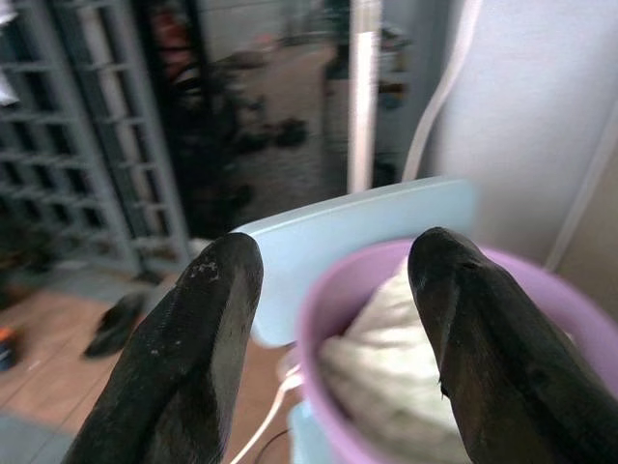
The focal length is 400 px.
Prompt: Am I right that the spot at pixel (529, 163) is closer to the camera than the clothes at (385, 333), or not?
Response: no

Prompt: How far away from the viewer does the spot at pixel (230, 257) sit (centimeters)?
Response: Maybe 8.0 centimeters.

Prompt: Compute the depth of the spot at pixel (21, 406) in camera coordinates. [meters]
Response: 0.964 meters from the camera.

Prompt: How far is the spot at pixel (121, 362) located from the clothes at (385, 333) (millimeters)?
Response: Straight line: 384 millimeters.

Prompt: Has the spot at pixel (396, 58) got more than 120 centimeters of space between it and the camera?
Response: no

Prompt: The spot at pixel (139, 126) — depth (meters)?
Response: About 0.981 meters from the camera.

